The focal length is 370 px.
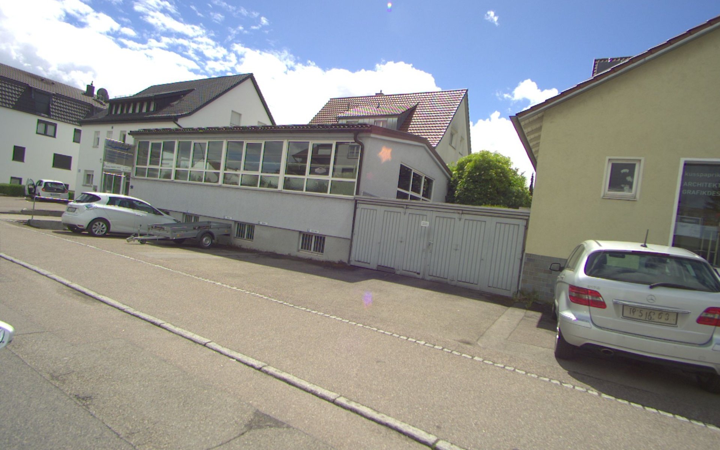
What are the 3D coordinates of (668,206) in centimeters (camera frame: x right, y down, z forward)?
(645, -57, 777)

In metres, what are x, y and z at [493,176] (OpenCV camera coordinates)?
(6.10, -2.61, 17.11)

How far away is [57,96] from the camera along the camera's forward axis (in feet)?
122

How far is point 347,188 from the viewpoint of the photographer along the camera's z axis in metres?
14.0

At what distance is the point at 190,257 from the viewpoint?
10487 millimetres

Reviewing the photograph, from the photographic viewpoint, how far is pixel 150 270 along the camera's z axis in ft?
25.8

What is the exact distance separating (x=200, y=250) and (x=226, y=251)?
1063mm

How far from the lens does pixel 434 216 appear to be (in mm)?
10533

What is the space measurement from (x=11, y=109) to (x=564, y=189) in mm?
44957

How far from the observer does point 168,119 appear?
26.2 metres

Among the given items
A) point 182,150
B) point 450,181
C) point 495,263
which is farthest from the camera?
point 182,150

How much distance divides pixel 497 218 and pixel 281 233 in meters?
7.82

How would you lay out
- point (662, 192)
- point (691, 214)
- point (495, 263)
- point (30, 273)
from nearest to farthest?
point (30, 273)
point (662, 192)
point (495, 263)
point (691, 214)

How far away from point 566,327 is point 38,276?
8.58 meters

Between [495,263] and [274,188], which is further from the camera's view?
[274,188]

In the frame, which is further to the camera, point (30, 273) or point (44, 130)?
point (44, 130)

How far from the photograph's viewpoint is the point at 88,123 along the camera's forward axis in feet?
105

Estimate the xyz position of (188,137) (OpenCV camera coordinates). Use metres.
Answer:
(-7.80, -4.25, 16.69)

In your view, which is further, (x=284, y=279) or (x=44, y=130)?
(x=44, y=130)

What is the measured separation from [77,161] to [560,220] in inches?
1797

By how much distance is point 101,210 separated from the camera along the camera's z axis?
1301cm

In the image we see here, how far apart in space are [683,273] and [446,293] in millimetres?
4525

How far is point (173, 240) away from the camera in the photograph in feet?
41.1
